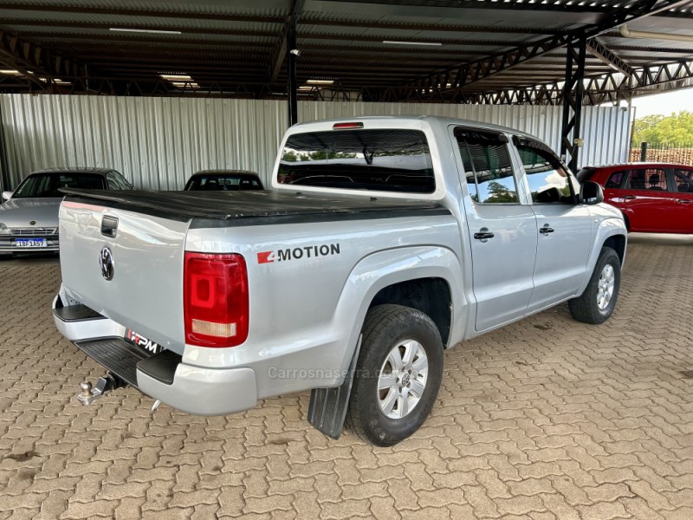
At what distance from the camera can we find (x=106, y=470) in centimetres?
282

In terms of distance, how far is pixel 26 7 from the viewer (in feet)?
30.8

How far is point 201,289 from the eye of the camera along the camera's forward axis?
2158mm

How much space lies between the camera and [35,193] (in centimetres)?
865

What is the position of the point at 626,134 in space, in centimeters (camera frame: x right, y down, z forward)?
(778, -348, 1431)

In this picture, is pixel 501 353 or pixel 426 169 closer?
pixel 426 169

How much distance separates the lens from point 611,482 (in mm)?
2762

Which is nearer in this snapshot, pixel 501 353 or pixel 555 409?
pixel 555 409

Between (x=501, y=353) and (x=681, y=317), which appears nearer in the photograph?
(x=501, y=353)

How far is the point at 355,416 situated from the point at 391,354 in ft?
1.30

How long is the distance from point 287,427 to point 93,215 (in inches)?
68.3

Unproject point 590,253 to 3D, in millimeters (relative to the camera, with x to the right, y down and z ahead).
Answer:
(2279, -61, 4816)

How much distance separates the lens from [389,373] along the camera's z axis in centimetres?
298

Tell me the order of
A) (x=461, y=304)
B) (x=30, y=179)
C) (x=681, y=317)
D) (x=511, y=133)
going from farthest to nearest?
1. (x=30, y=179)
2. (x=681, y=317)
3. (x=511, y=133)
4. (x=461, y=304)

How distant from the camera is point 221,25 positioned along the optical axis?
10.9m

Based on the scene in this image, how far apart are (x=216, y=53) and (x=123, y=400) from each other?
12141 mm

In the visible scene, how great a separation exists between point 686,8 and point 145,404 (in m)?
12.0

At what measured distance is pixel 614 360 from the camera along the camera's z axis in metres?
4.46

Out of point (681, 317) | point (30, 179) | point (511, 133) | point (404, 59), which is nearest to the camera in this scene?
point (511, 133)

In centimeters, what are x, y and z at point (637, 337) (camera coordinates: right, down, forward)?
(287, 76, 507)

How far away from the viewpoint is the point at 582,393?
3830 millimetres

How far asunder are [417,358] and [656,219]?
9915 mm

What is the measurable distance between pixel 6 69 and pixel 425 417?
1726cm
